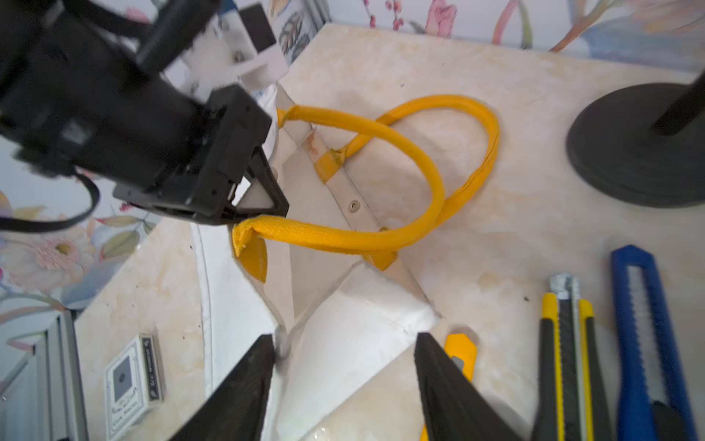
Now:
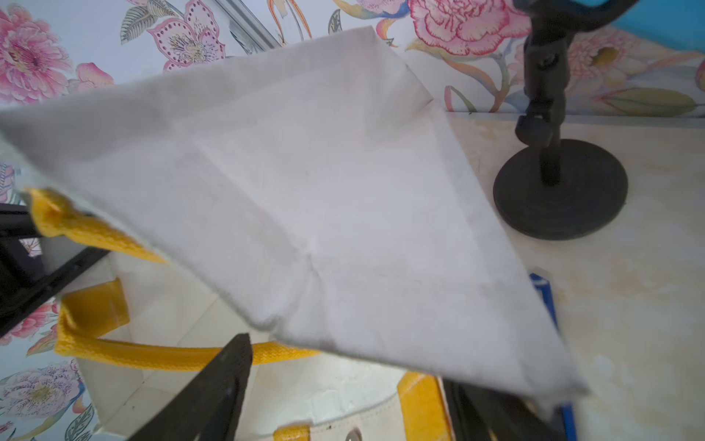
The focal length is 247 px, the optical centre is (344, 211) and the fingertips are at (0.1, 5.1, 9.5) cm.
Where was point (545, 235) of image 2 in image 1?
[643, 198]
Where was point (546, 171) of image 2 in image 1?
[675, 115]
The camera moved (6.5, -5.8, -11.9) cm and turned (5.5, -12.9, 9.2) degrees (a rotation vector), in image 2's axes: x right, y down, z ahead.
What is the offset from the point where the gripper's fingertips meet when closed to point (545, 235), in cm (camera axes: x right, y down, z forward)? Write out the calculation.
Match in image 1: (643, 198)
Lens distortion: small
Without the rotation = (643, 198) rotated by (-5.5, 12.9, -9.2) degrees = (822, 149)
Parallax in x = 822 - 545 = 277 px
Pixels from centre = 822 - 344 = 478 px
Depth = (focal length * move right - pixels from centre * move ahead) / parallax = (247 * 6.5 - 478 * (-11.9)) / 277 = (1605.5 - (-5688.2)) / 277 = 7293.7 / 277 = 26.3 cm
Right of the camera ~ 21.5 cm
Down from the camera ~ 2.4 cm
Offset = (right, down, depth) - fingertips = (21.5, 2.4, 26.3) - (0.1, 5.1, 9.5) = (21.4, -2.7, 16.8) cm
Would the fingertips close on that exact spot? no
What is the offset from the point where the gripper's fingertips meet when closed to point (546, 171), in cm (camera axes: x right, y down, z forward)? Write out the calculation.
Match in image 1: (675, 115)
Lens distortion: small
Without the rotation = (675, 115) rotated by (-5.5, 12.9, -9.2) degrees = (841, 30)
Parallax in x = 841 - 546 = 295 px
Pixels from centre = 841 - 344 = 497 px
Depth = (focal length * move right - pixels from centre * move ahead) / parallax = (247 * 6.5 - 497 * (-11.9)) / 295 = (1605.5 - (-5914.3)) / 295 = 7519.8 / 295 = 25.5 cm
Right of the camera ~ 21.0 cm
Down from the camera ~ -3.9 cm
Offset = (right, down, depth) - fingertips = (21.0, -3.9, 25.5) - (0.1, 5.1, 9.5) = (20.9, -9.0, 16.0) cm
Would the fingertips close on that exact spot? no
